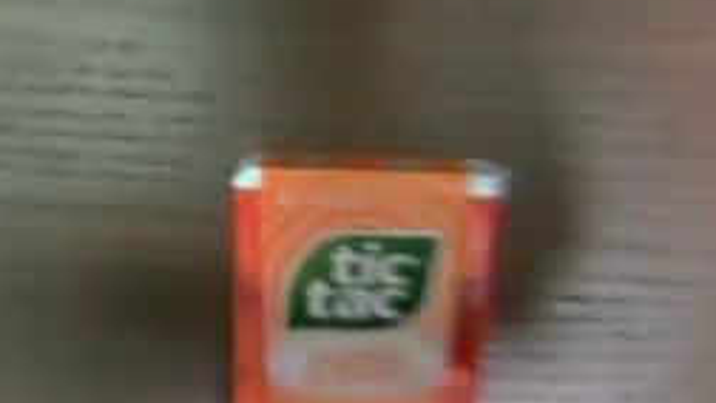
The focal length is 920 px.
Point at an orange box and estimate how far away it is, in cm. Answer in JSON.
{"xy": [367, 231], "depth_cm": 13.4}
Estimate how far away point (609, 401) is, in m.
0.165
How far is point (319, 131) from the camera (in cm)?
14.6
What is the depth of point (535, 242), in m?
0.156
